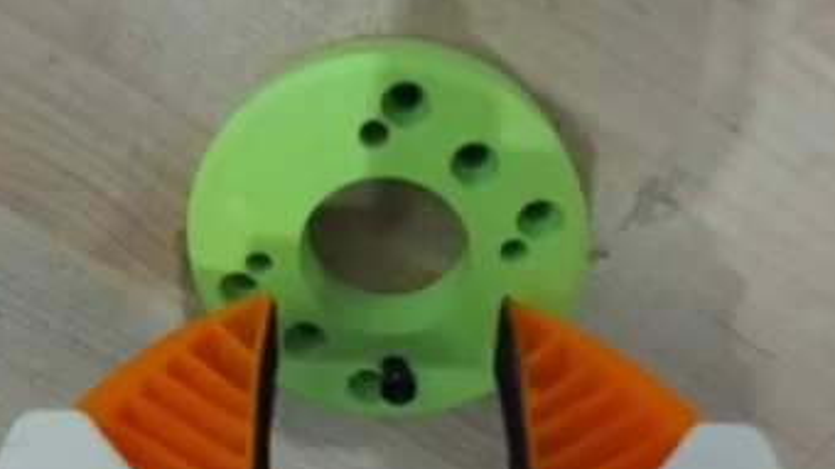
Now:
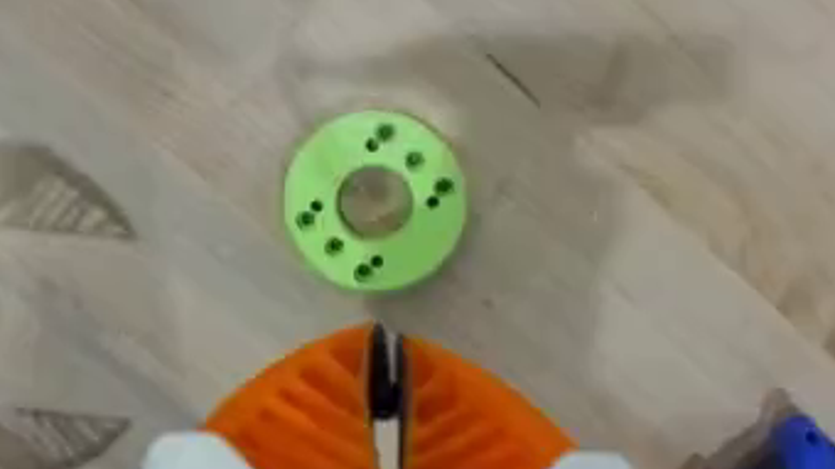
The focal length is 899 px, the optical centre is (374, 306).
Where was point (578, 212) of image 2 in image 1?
[820, 224]
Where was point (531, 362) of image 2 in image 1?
out of view
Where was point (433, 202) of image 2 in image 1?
[515, 249]
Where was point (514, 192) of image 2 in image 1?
[681, 196]
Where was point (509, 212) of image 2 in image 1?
[669, 235]
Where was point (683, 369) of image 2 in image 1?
out of view
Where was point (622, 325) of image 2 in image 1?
out of view
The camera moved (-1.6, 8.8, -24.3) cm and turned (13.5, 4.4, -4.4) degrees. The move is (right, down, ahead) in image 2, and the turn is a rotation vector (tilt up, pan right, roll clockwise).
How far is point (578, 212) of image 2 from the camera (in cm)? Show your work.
Same point in image 1: (820, 224)
Lens distortion: small
Without the rotation = (820, 224) rotated by (-13.5, -4.4, 4.4) degrees = (738, 467)
Shift in y = 467 - 212 = 255 px
Pixels from centre = 467 - 306 = 161 px
Depth = (focal length * move down - pixels from centre * move ahead) / shift = (899 * 8.8 - 161 * (-24.3)) / 255 = (7911.2 - (-3912.3)) / 255 = 11823.5 / 255 = 46.4 cm
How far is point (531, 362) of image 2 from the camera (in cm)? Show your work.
Same point in image 1: out of view, so can't triangulate
Estimated depth ~ 48.3 cm
